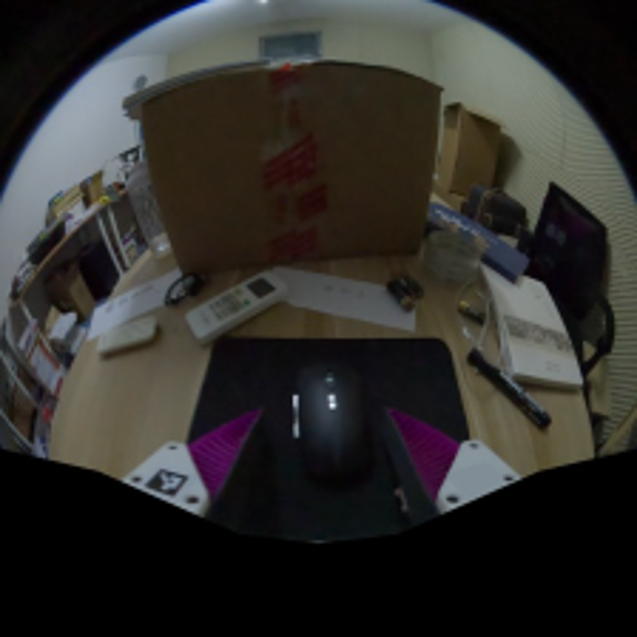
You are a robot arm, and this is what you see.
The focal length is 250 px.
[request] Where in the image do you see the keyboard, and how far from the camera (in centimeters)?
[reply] Keyboard not visible
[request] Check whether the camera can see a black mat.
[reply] Yep
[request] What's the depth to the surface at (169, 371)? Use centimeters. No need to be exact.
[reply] 24 cm
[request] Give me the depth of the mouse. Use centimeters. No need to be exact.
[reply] 16 cm
